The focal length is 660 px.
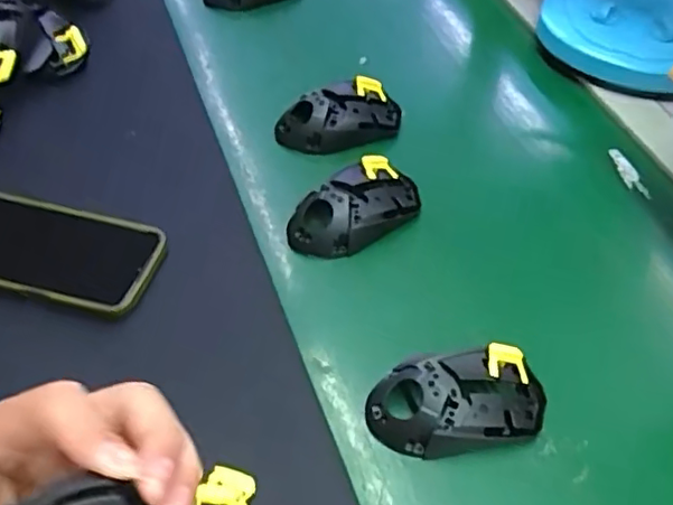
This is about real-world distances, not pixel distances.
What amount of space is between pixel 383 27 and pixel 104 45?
0.701 meters

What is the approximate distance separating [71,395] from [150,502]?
1.85 inches

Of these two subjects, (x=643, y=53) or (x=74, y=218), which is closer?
(x=74, y=218)

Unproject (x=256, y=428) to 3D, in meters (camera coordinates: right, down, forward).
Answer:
(-0.050, 0.112, 0.417)

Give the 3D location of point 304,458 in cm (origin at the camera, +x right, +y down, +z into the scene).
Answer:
(-2.0, 12.9, 41.0)

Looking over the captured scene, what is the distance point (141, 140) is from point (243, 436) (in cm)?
30.6

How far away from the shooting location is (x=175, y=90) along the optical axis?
63.5cm

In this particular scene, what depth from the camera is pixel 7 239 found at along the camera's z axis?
1.675 feet

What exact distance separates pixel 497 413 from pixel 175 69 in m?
0.453

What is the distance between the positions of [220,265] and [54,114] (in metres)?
0.243

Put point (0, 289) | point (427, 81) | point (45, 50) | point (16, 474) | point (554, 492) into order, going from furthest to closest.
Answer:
point (427, 81)
point (45, 50)
point (0, 289)
point (554, 492)
point (16, 474)

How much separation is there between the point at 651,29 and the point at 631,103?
0.245ft

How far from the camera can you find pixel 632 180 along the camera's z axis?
58.9cm

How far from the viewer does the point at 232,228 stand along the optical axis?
537 mm

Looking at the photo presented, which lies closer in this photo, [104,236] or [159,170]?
[104,236]

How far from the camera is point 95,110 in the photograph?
0.622 m

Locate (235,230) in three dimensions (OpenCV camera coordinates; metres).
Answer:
(-0.081, -0.018, 0.535)

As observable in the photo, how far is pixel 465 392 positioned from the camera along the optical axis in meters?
0.417

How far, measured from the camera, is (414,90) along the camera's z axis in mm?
1311

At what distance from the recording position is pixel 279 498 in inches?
15.47

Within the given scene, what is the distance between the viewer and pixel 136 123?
2.000ft

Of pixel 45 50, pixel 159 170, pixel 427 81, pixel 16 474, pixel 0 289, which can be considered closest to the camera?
pixel 16 474

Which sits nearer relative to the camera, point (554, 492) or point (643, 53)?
point (554, 492)
